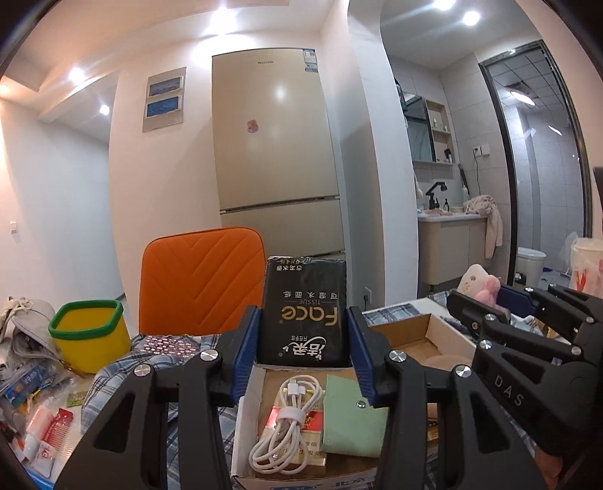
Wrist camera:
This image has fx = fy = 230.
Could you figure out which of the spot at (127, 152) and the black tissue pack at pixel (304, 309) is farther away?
spot at (127, 152)

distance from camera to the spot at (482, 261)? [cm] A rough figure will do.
134

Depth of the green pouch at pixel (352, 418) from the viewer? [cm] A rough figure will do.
15

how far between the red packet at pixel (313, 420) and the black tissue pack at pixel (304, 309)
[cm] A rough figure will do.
12

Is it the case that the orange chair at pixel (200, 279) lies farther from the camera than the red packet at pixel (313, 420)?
yes

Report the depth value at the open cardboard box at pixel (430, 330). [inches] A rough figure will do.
11

